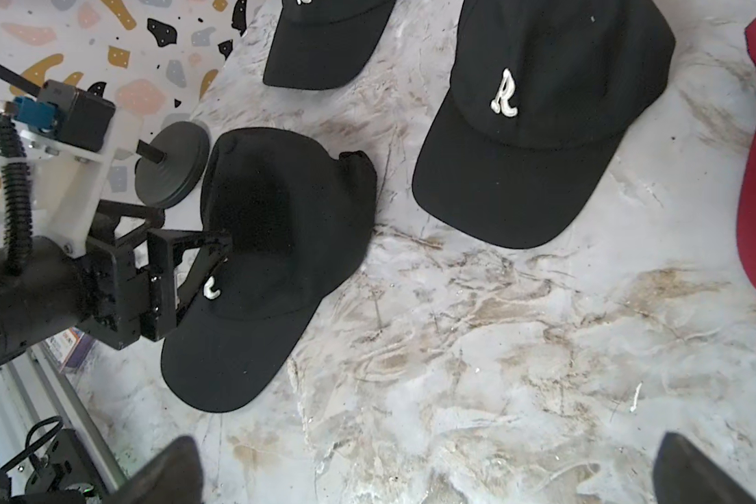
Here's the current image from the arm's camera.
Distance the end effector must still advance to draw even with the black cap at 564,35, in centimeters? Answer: 32.0 centimeters.
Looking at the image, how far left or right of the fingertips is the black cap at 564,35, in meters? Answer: Right by 0.105 meters.
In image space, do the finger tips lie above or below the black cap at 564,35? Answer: Below.
